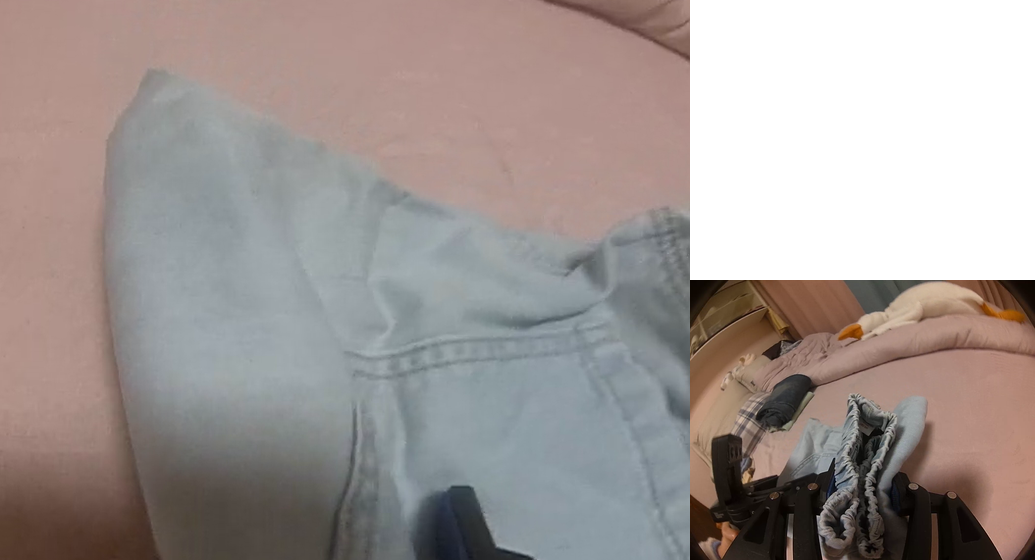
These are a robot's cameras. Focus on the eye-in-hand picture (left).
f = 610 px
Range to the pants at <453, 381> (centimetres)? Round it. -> 13 centimetres.
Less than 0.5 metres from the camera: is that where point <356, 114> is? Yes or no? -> Yes.
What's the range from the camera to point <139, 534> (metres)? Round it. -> 0.11 metres.
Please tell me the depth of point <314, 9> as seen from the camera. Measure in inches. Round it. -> 11 inches.
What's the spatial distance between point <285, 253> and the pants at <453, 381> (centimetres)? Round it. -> 5 centimetres.
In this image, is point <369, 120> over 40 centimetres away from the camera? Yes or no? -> No.
